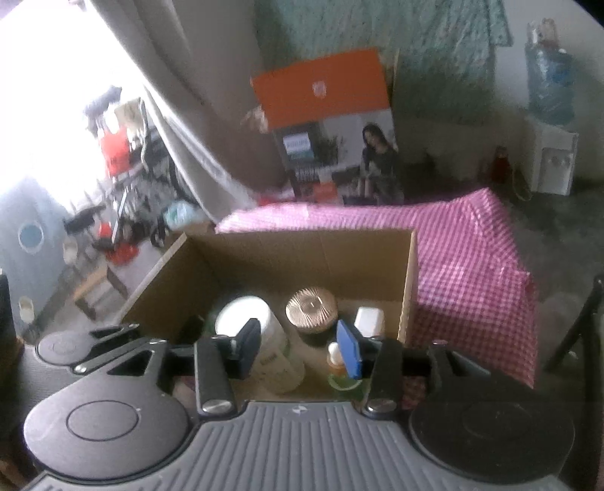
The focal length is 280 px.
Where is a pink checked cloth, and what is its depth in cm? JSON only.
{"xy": [464, 261], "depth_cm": 32.7}
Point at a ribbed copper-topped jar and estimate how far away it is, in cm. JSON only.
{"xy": [312, 306], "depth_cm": 30.4}
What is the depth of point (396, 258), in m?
0.273
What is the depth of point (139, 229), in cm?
172.3
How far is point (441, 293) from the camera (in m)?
0.309
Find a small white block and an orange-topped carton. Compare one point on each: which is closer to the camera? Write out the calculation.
Small white block: pixel (368, 319), depth ≈ 27.0 cm
Orange-topped carton: pixel (332, 125), depth ≈ 86.0 cm
Depths: 27.0 < 86.0
Closer: small white block
